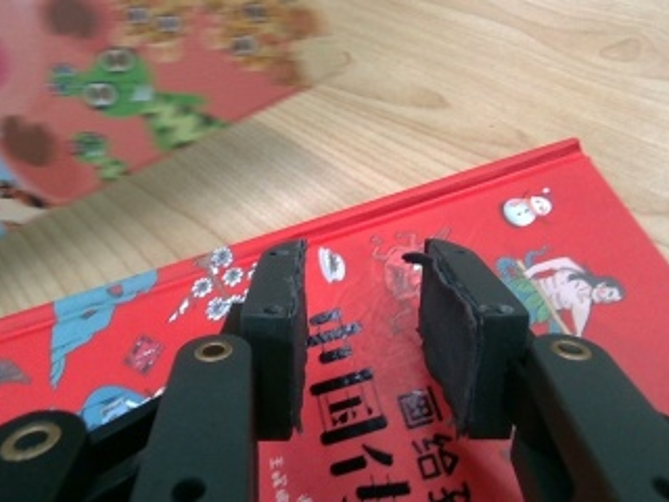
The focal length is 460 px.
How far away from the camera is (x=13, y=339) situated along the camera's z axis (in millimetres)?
143

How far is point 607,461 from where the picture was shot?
48mm

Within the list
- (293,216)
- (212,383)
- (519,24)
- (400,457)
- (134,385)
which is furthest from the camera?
(519,24)

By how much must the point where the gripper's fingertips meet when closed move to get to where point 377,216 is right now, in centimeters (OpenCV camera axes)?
(0.6, -1.7, 3.1)

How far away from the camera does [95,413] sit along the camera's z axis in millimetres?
125

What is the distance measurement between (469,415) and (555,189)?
0.287 feet

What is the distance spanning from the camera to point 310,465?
10.9 cm

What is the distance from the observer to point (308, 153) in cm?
17.5

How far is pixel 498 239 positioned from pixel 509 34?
0.354 feet

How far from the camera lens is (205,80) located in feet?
0.444

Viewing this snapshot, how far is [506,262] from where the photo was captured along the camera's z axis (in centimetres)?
12.6

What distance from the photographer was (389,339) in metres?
0.121

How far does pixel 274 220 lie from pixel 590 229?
0.099 m

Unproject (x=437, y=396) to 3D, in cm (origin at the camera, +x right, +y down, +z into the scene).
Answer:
(2.5, 3.6, 11.2)

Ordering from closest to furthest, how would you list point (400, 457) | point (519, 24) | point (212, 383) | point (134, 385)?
point (212, 383) < point (400, 457) < point (134, 385) < point (519, 24)

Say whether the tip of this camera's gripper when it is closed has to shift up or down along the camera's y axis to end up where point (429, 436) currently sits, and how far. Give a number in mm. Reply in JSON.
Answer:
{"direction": "down", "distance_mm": 37}

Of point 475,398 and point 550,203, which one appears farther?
point 550,203

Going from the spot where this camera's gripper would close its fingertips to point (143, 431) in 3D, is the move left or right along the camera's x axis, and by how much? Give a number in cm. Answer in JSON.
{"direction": "left", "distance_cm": 3.5}

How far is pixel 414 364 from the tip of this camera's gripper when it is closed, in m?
0.027

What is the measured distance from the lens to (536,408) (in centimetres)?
6.5

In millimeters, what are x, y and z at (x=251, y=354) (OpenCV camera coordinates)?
(-12, 15, 67)

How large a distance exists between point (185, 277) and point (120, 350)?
0.094 feet

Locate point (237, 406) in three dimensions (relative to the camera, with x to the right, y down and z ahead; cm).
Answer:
(-1.2, 2.0, 5.7)

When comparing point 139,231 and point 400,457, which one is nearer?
point 400,457

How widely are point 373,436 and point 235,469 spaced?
68 mm

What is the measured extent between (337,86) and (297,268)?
12.9 centimetres
